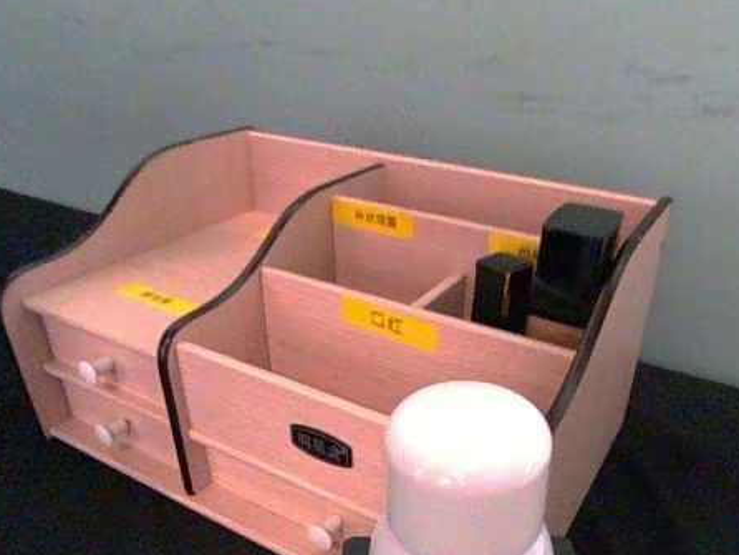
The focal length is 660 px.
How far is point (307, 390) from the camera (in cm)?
25.5
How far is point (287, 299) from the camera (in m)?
0.32
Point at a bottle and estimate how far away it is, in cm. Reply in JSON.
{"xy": [461, 545], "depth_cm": 12.5}
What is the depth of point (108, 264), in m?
0.37
